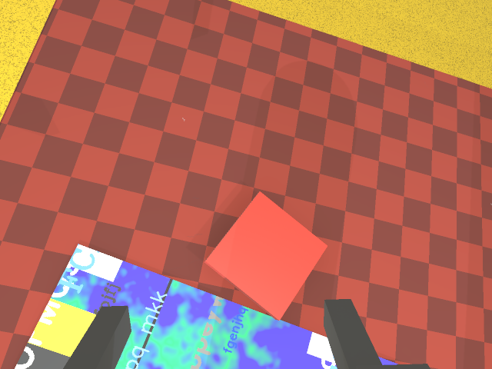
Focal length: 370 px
With a tolerance of 5 centimetres, is the gripper pointed at point (191, 184)?
Answer: yes
With a tolerance of 1 centimetre, is the gripper pointed at the tile?
Answer: no
How would you describe where point (84, 65) is, relative to the fingers, on all three gripper axes?
Answer: left 10.3 centimetres; up 9.8 centimetres; forward 14.4 centimetres
With 4.1 centimetres more along my pointing direction, would I still be short of the tile?
Answer: yes
Along the direction of approach, how far does point (191, 184) lie ahead of the tips?
Answer: 11.4 centimetres
How far do I shift left or right to line up with point (325, 61)?
Answer: right 7.4 centimetres
